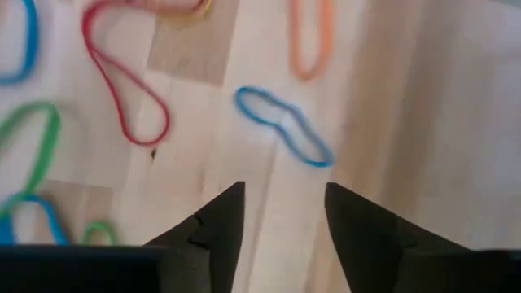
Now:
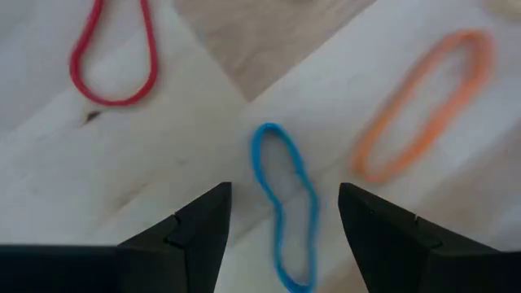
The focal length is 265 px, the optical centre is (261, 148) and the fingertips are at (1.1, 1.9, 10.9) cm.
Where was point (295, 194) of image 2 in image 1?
[282, 114]
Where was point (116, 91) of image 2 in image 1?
[155, 132]
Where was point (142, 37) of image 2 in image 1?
[145, 94]
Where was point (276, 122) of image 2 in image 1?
[241, 85]
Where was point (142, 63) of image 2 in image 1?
[156, 108]
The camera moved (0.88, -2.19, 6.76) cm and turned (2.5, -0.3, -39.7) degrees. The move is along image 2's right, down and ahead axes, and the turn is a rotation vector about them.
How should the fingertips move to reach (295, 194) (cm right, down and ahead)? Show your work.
Match in image 1: (282, 114)
Lens distortion: small
Corrected for the turn = (282, 114) rotated by (-2.5, 0.3, 39.7) degrees = (296, 146)
Shift in y = 146 − 194 = -48 px
Pixels from centre = 146 − 148 = -2 px
Depth = (focal length × move down − pixels from centre × move ahead) ÷ shift = (265 × (-2.19) − (-2) × 6.76) ÷ (-48) = (-580.35 − (-13.52)) ÷ (-48) = -566.83 ÷ (-48) = 11.8 cm
Right of the camera = (x − centre x) × depth ÷ focal length = (295 − 261) × 11.8 ÷ 265 = 1.5 cm
Down from the camera = (y − centre y) × depth ÷ focal length = (194 − 148) × 11.8 ÷ 265 = 2.0 cm
Offset = (right, down, depth) − fingertips = (1.5, 2.0, 11.8) − (1.1, 1.9, 10.9) = (0.4, 0.1, 0.9) cm
If I closed now, would that point be between the fingertips? maybe
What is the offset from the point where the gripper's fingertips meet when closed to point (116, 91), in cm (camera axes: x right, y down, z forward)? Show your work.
Match in image 1: (155, 132)
Lens distortion: small
Corrected for the turn = (155, 132) rotated by (-2.5, 0.3, 39.7) degrees = (188, 80)
Shift in x = 188 − 116 = 72 px
Pixels from centre = 188 − 261 = -73 px
Depth = (focal length × move right − pixels from centre × move ahead) ÷ shift = (265 × 0.88 − (-73) × 6.76) ÷ 72 = (233.2 − (-493.48)) ÷ 72 = 726.68 ÷ 72 = 10.1 cm
Right of the camera = (x − centre x) × depth ÷ focal length = (116 − 261) × 10.1 ÷ 265 = -5.5 cm
Down from the camera = (y − centre y) × depth ÷ focal length = (91 − 148) × 10.1 ÷ 265 = -2.2 cm
Offset = (right, down, depth) − fingertips = (-5.5, -2.2, 10.1) − (1.1, 1.9, 10.9) = (-6.6, -4.1, -0.8) cm
If I closed now, would that point be between the fingertips? no
